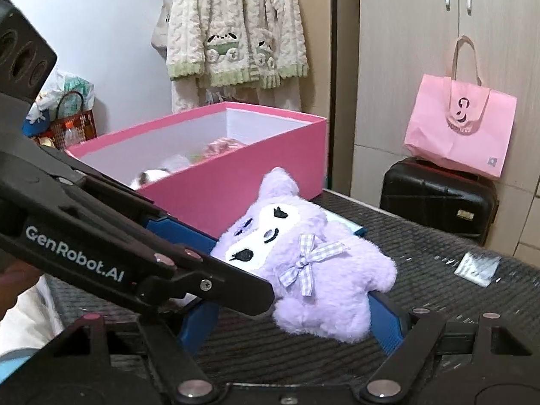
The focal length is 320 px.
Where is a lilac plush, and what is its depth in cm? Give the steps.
Pixel: (263, 243)
Edges: (274, 305), (342, 224)
Apparent span = sqrt((342 - 274)^2 + (305 - 224)^2) = 106 px
Real span: about 5.2 cm
Distance = focal length * real span / apparent span = 320 * 5.2 / 106 = 15.7 cm
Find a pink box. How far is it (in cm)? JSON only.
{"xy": [208, 195], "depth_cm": 29.0}
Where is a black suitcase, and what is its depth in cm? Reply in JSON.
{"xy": [456, 202], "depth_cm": 81.3}
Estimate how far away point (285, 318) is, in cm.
13.8
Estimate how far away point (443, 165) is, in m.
0.88
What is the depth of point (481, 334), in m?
0.07
